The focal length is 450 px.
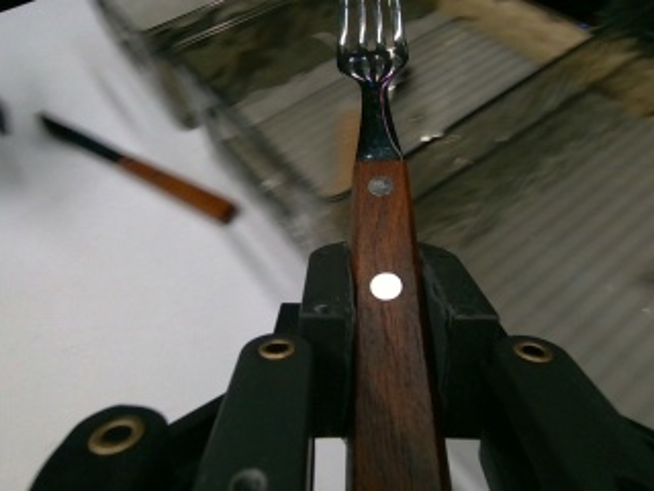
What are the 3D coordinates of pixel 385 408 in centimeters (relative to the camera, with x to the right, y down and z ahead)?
(0.9, 2.5, 6.9)

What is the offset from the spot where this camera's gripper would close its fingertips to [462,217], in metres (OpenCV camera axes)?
(0.058, -0.021, 0.111)

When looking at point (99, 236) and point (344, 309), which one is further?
point (99, 236)

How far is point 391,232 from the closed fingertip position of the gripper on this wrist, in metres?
0.019

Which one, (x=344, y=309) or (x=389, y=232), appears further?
(x=389, y=232)

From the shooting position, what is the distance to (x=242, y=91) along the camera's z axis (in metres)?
0.338

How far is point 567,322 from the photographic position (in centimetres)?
21.8

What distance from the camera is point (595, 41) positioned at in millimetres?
225

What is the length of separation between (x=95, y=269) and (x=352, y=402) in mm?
238

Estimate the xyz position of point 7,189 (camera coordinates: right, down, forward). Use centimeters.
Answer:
(-22.3, -3.9, 31.2)

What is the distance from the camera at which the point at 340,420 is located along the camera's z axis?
73mm

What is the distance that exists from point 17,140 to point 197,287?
21.5cm

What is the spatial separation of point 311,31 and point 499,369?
325 millimetres

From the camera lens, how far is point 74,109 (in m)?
0.358

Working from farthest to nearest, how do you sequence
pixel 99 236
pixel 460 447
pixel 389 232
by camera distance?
pixel 99 236 > pixel 460 447 > pixel 389 232

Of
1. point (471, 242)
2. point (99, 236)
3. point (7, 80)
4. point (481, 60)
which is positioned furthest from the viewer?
point (7, 80)

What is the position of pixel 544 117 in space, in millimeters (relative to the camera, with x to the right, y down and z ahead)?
(113, -66, 228)

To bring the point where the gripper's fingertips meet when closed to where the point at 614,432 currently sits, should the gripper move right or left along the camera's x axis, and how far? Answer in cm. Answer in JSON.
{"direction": "right", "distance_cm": 2.2}

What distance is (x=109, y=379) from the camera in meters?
0.224

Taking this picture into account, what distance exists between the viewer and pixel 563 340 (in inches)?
8.39

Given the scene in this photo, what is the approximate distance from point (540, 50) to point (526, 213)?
6.31 inches

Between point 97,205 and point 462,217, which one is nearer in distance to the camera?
point 462,217

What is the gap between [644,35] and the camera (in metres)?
0.244

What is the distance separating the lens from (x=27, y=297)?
258 millimetres

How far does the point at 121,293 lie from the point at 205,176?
0.093 meters

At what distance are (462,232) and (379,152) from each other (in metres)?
0.120

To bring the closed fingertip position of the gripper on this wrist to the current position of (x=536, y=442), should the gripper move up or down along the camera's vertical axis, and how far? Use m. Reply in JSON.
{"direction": "down", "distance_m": 0.017}
